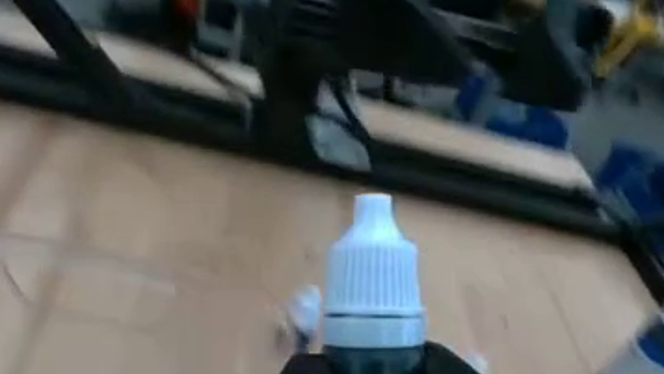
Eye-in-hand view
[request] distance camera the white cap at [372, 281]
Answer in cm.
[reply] 10.1
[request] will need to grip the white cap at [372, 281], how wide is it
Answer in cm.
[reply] 1.6
